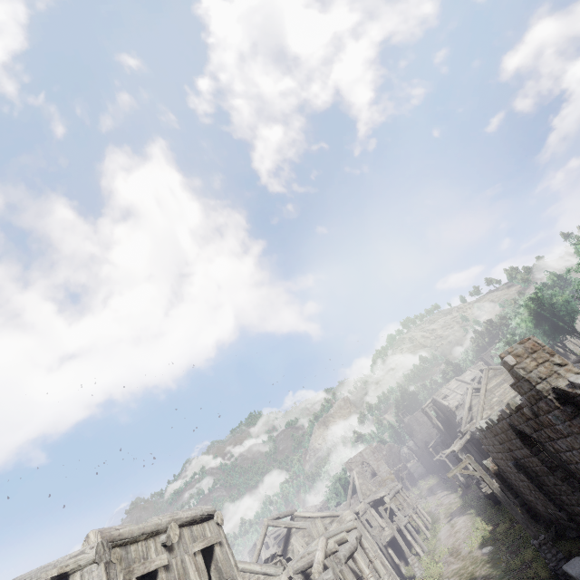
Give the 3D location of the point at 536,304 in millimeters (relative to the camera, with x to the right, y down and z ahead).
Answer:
(28873, 1748, 33906)

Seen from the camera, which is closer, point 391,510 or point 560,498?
point 560,498

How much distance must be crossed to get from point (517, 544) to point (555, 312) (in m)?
25.9

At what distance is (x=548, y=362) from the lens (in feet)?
29.5

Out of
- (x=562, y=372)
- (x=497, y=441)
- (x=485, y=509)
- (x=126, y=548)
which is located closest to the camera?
(x=126, y=548)

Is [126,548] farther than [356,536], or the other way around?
[356,536]

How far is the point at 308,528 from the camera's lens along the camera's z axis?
19.2 m

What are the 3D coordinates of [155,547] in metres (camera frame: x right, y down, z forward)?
(-3.31, 6.34, 7.13)

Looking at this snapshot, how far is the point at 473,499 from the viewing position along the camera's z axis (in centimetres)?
3116

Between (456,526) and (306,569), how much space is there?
2114 centimetres

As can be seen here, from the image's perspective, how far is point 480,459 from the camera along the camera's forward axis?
3153 centimetres

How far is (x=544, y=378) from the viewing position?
28.9ft

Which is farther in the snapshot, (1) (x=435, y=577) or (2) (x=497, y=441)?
(1) (x=435, y=577)

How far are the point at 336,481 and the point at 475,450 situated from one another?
3444 centimetres

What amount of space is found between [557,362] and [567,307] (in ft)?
97.6

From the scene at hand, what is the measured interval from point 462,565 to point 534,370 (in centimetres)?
1776

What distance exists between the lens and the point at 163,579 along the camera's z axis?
6.73 meters

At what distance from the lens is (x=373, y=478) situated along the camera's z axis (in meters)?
48.4

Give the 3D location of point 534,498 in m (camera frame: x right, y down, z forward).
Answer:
(13.38, 11.45, 15.89)

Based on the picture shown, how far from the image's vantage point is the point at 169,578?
22.7 ft

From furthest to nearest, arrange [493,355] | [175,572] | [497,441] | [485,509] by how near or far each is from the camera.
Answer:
1. [493,355]
2. [485,509]
3. [497,441]
4. [175,572]

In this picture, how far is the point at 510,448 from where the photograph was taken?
14312 millimetres

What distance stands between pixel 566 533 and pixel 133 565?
18.3m
